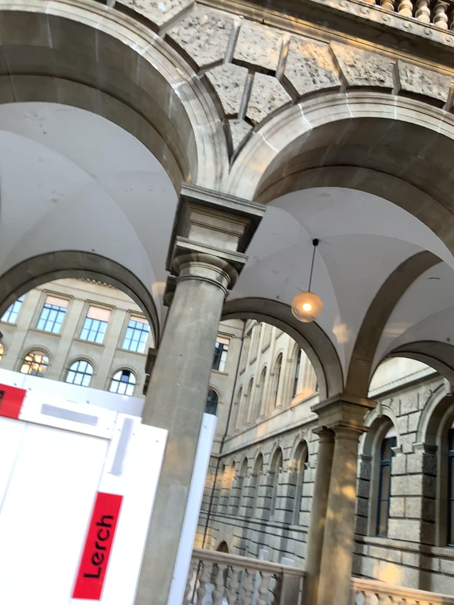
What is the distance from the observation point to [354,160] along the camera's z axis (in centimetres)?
482

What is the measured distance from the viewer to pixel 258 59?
413 cm

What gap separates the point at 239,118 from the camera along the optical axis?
3.93 metres

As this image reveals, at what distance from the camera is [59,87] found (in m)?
4.73

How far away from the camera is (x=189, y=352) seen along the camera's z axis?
10.5ft

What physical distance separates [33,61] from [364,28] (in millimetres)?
2959

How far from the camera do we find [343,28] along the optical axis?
4504 mm

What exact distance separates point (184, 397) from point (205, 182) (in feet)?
5.13

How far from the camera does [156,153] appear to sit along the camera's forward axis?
4797 mm

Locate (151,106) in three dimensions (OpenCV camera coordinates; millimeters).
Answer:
(-657, -1669, 4426)

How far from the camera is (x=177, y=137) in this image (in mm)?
4457

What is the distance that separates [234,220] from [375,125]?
68.8 inches

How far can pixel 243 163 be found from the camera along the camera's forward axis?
3.83m

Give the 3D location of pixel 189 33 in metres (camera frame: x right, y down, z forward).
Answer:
(-0.30, -2.15, 4.11)

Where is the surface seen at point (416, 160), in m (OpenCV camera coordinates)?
(1.75, -1.25, 4.63)

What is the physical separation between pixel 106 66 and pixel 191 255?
207 centimetres

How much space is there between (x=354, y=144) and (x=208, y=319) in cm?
238
